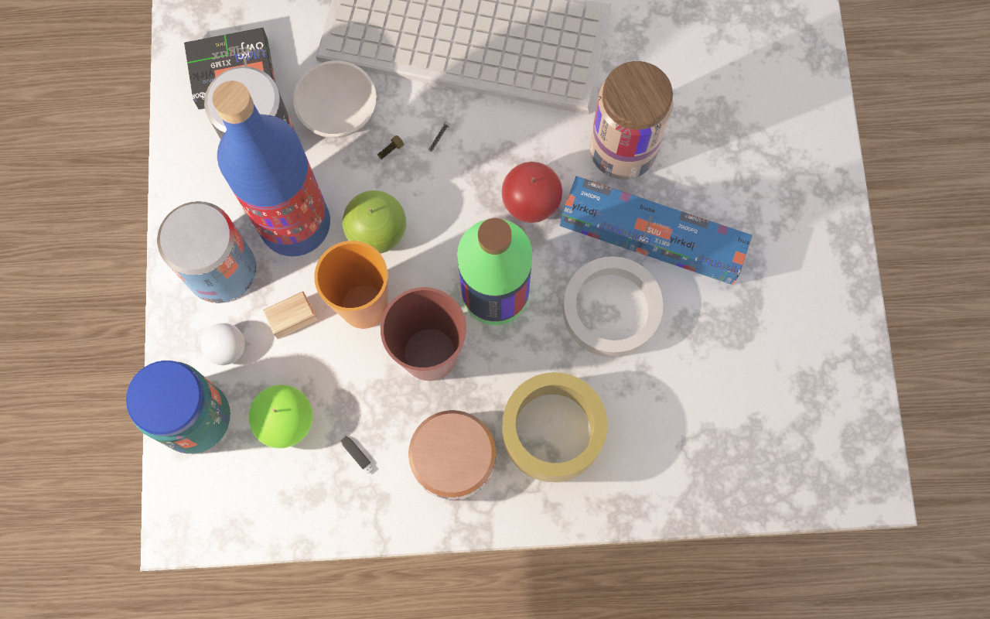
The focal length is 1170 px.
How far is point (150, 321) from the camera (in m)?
1.20
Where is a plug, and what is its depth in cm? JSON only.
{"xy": [356, 454], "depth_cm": 115.7}
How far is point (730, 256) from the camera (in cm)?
117.8
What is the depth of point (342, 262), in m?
1.14
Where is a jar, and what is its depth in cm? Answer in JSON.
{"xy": [178, 407], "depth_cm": 106.3}
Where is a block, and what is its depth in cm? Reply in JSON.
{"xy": [290, 315], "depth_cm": 117.7}
